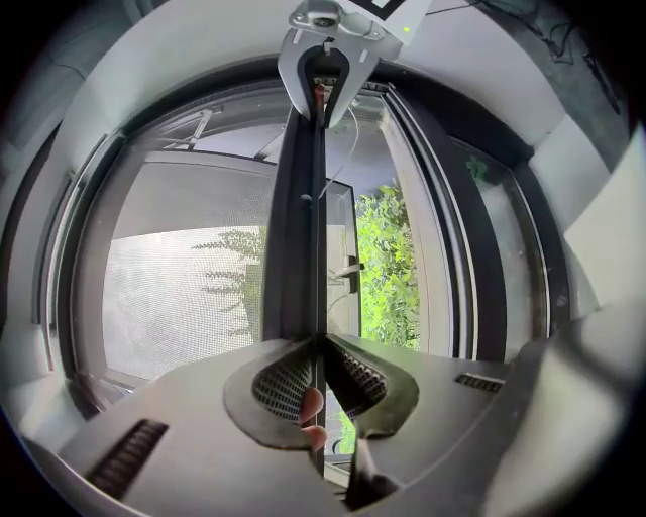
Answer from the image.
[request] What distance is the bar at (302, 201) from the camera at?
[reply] About 12.6 cm.
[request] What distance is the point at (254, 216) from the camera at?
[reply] About 40.8 cm.
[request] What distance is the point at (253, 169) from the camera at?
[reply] About 42.3 cm.
